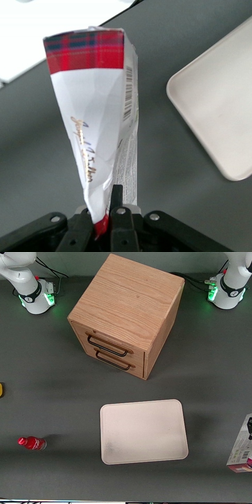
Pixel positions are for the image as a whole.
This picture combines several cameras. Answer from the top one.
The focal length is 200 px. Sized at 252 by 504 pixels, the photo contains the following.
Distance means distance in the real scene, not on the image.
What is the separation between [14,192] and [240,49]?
0.562 meters

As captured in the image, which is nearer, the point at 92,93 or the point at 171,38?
the point at 92,93

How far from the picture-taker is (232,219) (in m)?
0.438

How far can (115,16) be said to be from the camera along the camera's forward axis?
1.406 ft

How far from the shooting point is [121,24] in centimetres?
42.7

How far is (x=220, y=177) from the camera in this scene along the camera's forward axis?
43.7cm

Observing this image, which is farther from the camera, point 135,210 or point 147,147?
point 147,147

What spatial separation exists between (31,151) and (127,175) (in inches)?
12.08

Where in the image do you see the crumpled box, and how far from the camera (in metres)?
(96, 121), 0.094 metres

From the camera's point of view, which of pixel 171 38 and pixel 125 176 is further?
pixel 171 38

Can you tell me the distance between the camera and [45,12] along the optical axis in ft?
1.373

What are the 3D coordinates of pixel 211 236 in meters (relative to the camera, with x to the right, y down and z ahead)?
(0.184, 0.237, 0.435)

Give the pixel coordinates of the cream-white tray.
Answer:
(238,104)

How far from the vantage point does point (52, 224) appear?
10.2 cm

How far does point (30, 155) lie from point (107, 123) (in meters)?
0.372

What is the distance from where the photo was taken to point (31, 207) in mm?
411

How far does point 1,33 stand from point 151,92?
1.077 ft

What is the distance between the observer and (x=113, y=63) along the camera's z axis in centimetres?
8.9

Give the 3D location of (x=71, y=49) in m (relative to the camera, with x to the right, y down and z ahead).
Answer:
(-0.024, -0.034, 0.089)
